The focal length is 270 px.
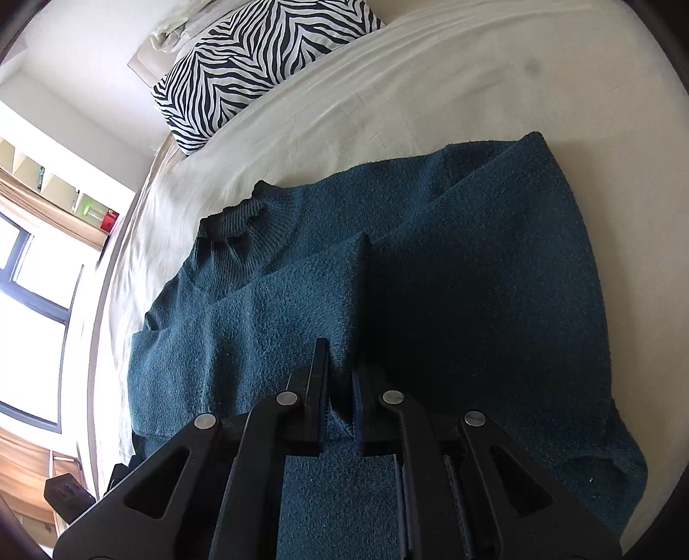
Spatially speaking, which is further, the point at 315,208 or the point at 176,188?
the point at 176,188

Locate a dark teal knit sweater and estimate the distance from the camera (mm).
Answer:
(474,267), 111 mm

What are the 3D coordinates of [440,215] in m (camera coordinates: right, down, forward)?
(0.054, -0.032, 0.127)

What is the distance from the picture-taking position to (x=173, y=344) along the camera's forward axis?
0.226 metres

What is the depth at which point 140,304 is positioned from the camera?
36.3 cm

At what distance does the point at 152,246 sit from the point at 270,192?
354 mm

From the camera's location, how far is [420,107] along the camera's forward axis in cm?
17.9

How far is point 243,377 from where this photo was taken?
0.163m

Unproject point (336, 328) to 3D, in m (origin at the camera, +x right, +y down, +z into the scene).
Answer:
(0.000, 0.024, 0.125)

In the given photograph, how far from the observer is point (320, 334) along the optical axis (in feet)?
0.436

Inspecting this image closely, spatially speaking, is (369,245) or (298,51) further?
(298,51)

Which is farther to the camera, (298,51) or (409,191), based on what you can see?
(298,51)

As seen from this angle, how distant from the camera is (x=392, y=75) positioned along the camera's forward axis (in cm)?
21.9

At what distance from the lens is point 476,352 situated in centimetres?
9.8

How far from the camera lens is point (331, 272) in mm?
145

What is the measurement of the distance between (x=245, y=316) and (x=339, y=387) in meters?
0.101

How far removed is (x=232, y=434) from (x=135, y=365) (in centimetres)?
32.4

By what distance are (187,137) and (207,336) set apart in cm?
61.3
